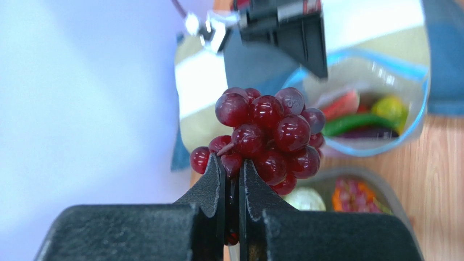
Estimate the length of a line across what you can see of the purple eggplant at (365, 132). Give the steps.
Physical span: about 7.2 cm
Edges: (347, 132), (397, 133)
Span in the image = sqrt((397 - 347)^2 + (133 - 132)^2) = 50 px
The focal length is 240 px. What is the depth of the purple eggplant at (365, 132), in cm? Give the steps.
Depth = focal length * physical span / span in the image = 240 * 7.2 / 50 = 34.6 cm
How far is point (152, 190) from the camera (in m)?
0.667
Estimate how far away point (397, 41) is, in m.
0.363
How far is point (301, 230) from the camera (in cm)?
3.1
